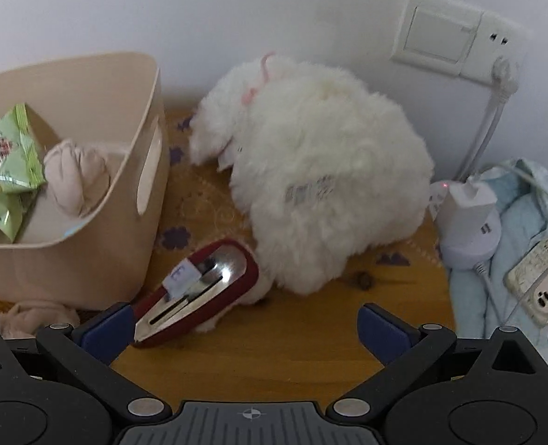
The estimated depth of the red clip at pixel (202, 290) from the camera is 21.3 centimeters.
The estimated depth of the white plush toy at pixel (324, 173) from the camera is 18.2 centimeters.
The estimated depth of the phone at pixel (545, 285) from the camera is 27.7 centimeters.
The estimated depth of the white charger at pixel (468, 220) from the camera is 28.0 centimeters.
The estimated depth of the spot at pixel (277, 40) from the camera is 29.8 centimeters.
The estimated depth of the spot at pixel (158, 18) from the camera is 27.9 centimeters.
